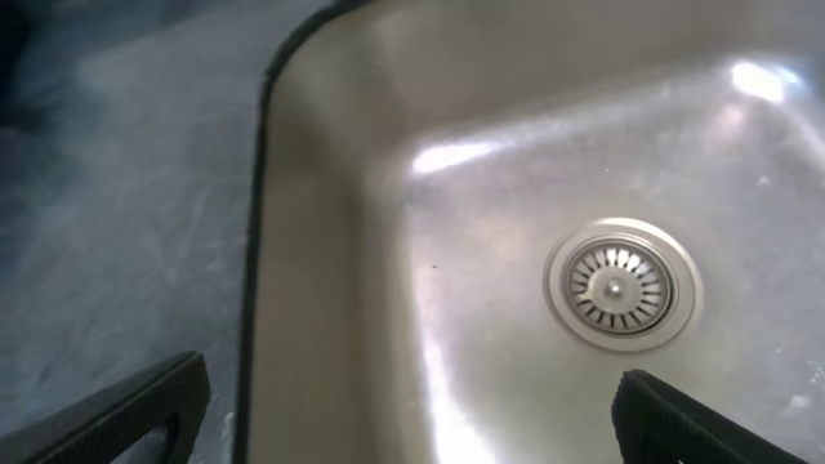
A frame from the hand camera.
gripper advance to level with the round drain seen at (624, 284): 9.3 inches.
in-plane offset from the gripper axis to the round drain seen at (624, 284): Right by 7.2 inches, then down by 5.5 inches.
